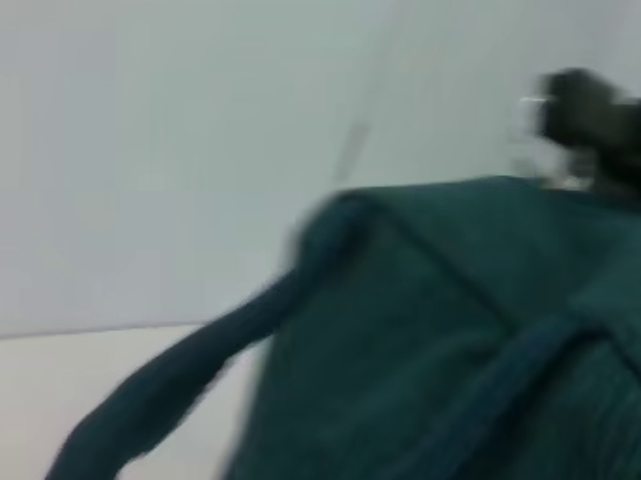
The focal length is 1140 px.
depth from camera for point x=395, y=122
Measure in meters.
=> The depth is 0.780 m.
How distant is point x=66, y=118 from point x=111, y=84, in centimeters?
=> My estimate is 2.9 cm.
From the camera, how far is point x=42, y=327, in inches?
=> It's 23.4 in away.
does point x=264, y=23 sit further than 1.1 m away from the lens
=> Nope.
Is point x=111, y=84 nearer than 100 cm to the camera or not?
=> Yep.
